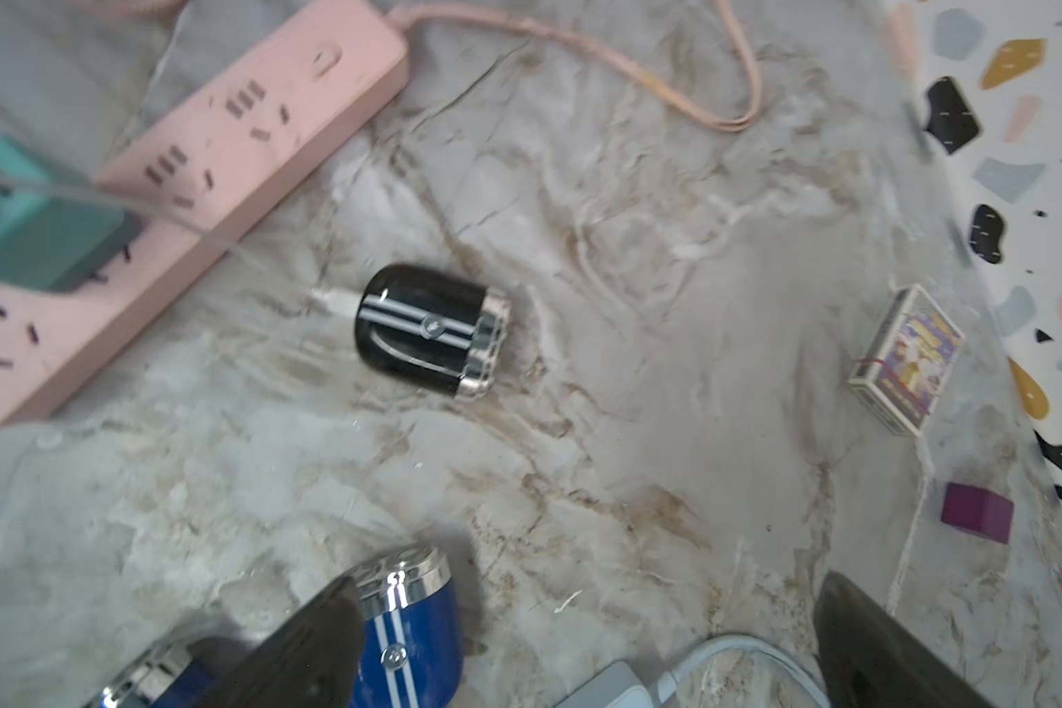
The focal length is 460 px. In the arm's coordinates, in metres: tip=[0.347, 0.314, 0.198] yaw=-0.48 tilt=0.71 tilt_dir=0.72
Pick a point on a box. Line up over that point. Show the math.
Box: at (900, 375)
Where the gripper would land: (499, 493)
Error right in the image: about 0.275 m
Error up in the image: about 0.070 m
Image right, in the arm's axes = (cos(yaw), sin(yaw)) = (cos(-0.48), sin(-0.48)) = (0.887, -0.462)
Image up, in the arm's axes = (-sin(yaw), cos(yaw)) = (0.462, 0.887)
Move = error right * image right + error up * image up = 0.275 * (0.887, -0.462) + 0.070 * (0.462, 0.887) = (0.276, -0.065) m
Goal = tip + move = (0.347, 0.314) + (0.276, -0.065) = (0.623, 0.249) m
Distance to move = sqrt(0.276^2 + (-0.065)^2) = 0.284 m
Lined up before the move (within 0.02 m)? 0.284 >= 0.02, so no
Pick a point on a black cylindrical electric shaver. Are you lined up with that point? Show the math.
Black cylindrical electric shaver: at (428, 324)
Where the gripper would land: (499, 493)
Error right in the image: about -0.041 m
Error up in the image: about 0.078 m
Image right, in the arm's axes = (cos(yaw), sin(yaw)) = (cos(-0.48), sin(-0.48)) = (0.887, -0.462)
Image up, in the arm's axes = (-sin(yaw), cos(yaw)) = (0.462, 0.887)
Move = error right * image right + error up * image up = -0.041 * (0.887, -0.462) + 0.078 * (0.462, 0.887) = (0.000, 0.088) m
Goal = tip + move = (0.347, 0.314) + (0.000, 0.088) = (0.347, 0.402) m
Distance to move = sqrt(0.000^2 + 0.088^2) = 0.088 m
Lined up (within 0.02 m)? 0.088 >= 0.02, so no
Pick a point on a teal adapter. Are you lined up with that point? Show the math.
Teal adapter: at (48, 243)
Where the gripper would land: (499, 493)
Error right in the image: about -0.167 m
Error up in the image: about 0.090 m
Image right, in the arm's axes = (cos(yaw), sin(yaw)) = (cos(-0.48), sin(-0.48)) = (0.887, -0.462)
Image up, in the arm's axes = (-sin(yaw), cos(yaw)) = (0.462, 0.887)
Move = error right * image right + error up * image up = -0.167 * (0.887, -0.462) + 0.090 * (0.462, 0.887) = (-0.107, 0.157) m
Goal = tip + move = (0.347, 0.314) + (-0.107, 0.157) = (0.240, 0.471) m
Distance to move = sqrt((-0.107)^2 + 0.157^2) = 0.190 m
Lined up (within 0.02 m)? 0.190 >= 0.02, so no
